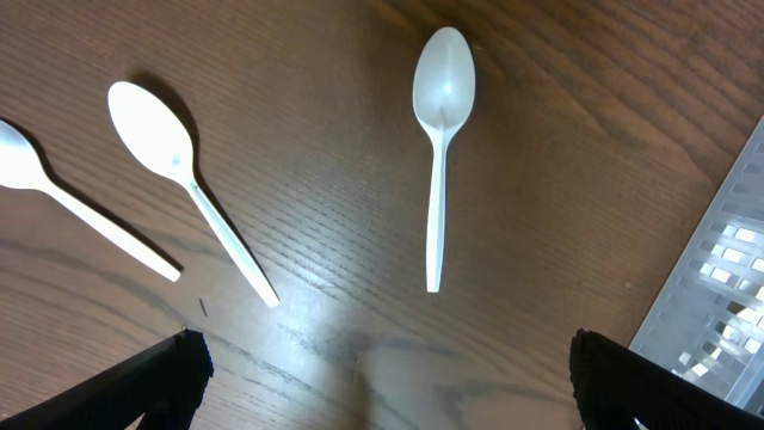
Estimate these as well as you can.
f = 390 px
> How far should the hand move laterally to line up with the white plastic utensil at pixel 444,78 (cm)? Round it.
About 4 cm to the right.
> how far ahead of the gripper tips is the white plastic utensil at pixel 444,78 along its axis
Use cm. Round it.
18 cm.
> Looking through the wrist camera, do I go up or down to face the white plastic utensil at pixel 444,78 head-on?
Up, toward the white plastic utensil at pixel 444,78.
